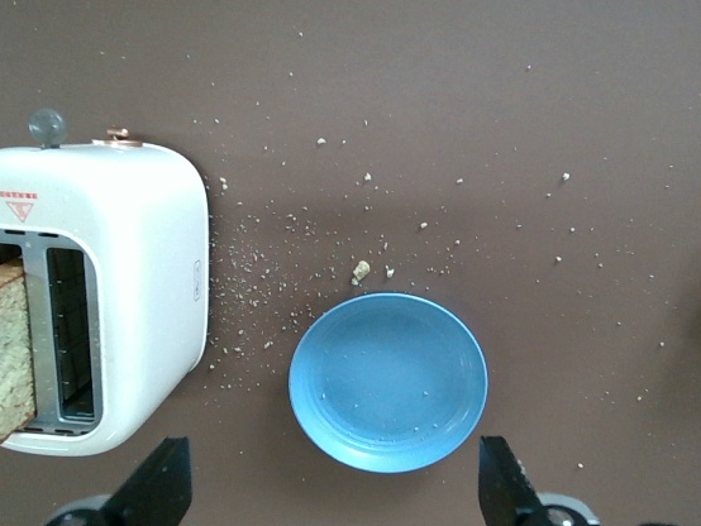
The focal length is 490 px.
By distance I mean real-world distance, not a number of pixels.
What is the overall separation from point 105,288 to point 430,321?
286mm

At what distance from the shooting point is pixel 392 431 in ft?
1.711

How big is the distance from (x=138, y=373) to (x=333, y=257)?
0.667 ft

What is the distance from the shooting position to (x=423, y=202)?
46.5 centimetres

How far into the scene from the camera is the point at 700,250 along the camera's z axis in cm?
46.2

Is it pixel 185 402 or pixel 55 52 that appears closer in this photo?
pixel 55 52

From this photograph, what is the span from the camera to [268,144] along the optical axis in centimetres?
45.9

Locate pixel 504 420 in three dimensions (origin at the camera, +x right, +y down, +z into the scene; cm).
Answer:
(16.5, 16.9, 51.8)

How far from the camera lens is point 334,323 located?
481mm

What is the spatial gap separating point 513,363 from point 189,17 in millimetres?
452

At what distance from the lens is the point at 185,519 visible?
1.874 feet

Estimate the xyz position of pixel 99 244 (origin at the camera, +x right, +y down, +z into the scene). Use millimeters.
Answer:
(-163, -12, 322)

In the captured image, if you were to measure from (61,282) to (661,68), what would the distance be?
521 mm

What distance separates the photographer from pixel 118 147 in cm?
39.9

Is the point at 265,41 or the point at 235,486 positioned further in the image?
the point at 235,486

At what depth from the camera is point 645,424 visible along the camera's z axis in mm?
511

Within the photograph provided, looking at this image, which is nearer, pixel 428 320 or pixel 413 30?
pixel 413 30

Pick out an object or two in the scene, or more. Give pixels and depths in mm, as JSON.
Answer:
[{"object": "blue plate", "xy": [389, 381], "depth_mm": 508}]
